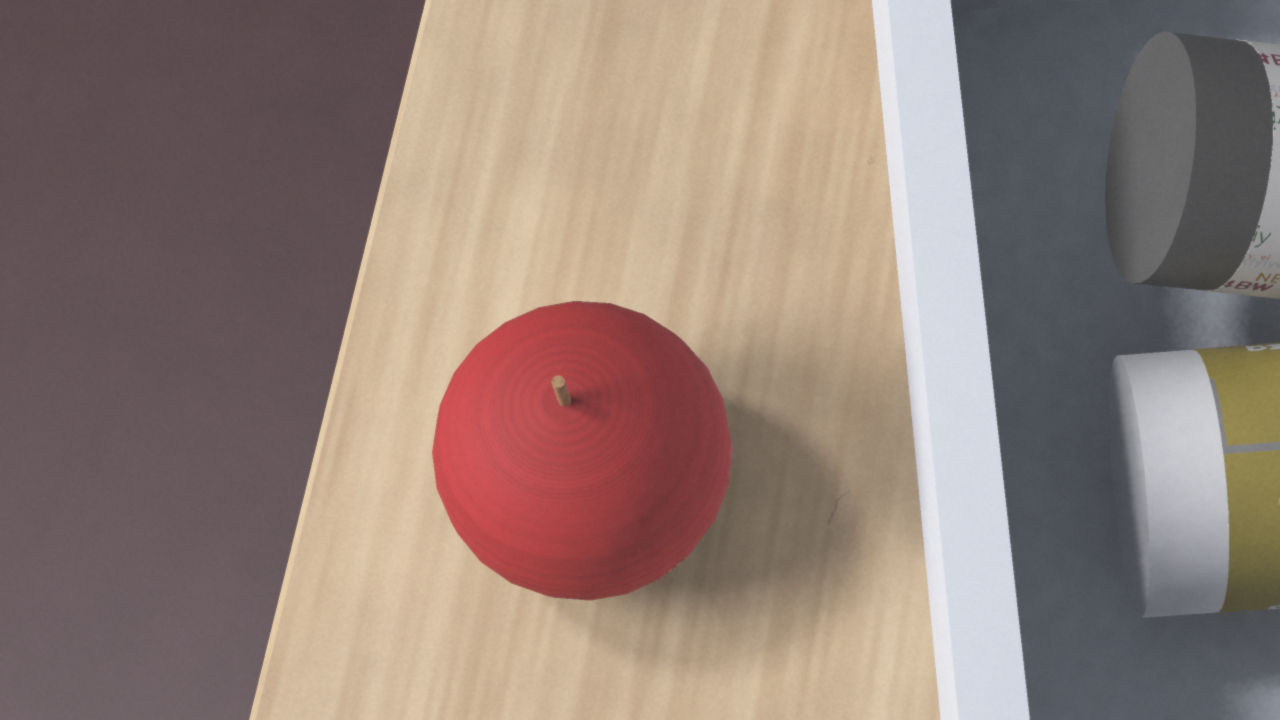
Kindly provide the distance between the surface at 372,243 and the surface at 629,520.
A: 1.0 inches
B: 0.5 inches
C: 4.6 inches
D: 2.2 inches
C

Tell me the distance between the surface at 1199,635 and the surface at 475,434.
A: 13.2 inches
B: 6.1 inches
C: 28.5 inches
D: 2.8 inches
B

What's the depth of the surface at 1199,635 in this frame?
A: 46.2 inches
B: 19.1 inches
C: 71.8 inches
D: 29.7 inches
B

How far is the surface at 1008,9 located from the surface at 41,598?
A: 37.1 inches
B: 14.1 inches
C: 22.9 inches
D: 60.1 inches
A

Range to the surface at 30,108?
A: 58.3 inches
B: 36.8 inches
A

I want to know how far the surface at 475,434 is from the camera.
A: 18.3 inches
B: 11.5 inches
A

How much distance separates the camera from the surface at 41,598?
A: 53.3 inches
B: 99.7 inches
A

